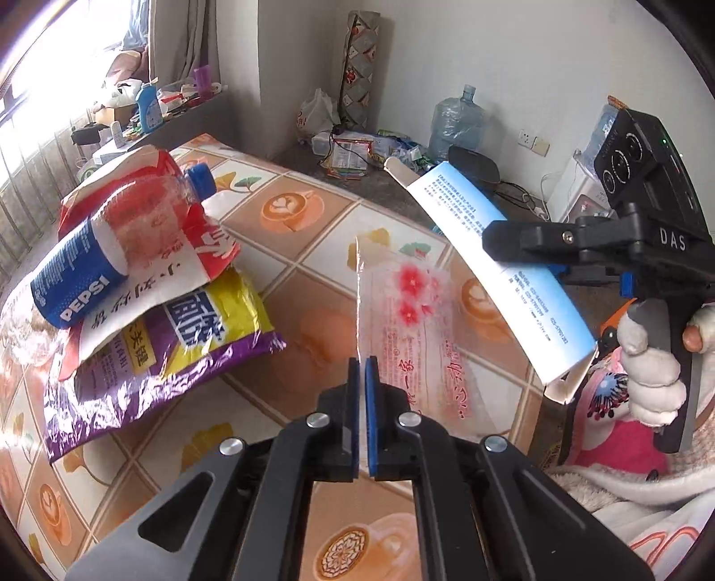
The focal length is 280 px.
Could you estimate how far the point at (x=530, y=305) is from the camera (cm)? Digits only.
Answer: 9.8
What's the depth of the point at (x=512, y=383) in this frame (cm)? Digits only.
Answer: 17.1
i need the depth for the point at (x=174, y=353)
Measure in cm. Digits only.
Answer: 13.0
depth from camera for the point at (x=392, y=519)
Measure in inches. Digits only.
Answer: 4.8
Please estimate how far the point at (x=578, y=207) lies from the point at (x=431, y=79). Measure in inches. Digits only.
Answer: 38.8
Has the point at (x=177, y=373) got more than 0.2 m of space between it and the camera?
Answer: no
